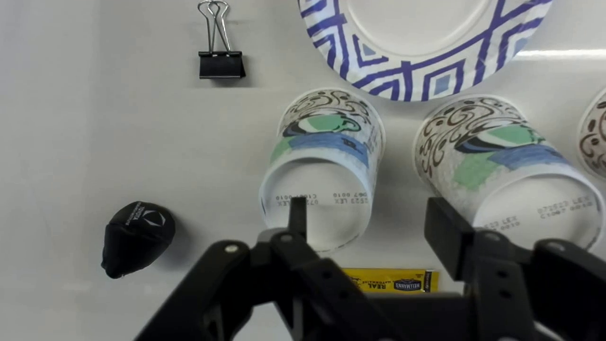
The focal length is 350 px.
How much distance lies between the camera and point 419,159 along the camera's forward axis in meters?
0.269

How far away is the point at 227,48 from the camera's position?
0.264 metres

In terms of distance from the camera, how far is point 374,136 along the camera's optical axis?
0.777ft

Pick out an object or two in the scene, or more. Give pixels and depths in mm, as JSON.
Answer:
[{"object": "yellow packet", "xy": [388, 281], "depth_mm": 327}, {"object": "binder clip", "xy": [221, 67], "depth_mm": 262}, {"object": "patterned plate", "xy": [412, 78], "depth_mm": 230}]

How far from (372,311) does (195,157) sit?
260 mm

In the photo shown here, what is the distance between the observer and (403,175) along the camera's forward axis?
0.289m

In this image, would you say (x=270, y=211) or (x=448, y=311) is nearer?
(x=448, y=311)

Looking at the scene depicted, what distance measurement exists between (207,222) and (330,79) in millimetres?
180

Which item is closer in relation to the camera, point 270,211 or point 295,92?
point 270,211

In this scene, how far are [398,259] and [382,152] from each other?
10.9 cm

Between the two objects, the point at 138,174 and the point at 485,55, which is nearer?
the point at 485,55

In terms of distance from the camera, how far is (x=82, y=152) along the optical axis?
12.80 inches

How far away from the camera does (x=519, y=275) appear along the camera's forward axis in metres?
0.094

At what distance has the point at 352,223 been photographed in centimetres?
18.5

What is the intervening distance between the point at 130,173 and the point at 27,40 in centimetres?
13.4

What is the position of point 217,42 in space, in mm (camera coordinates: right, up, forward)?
(-67, 100, 265)

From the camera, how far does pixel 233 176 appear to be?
31.2cm

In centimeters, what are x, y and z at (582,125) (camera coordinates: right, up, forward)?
(20.2, 3.5, 25.3)
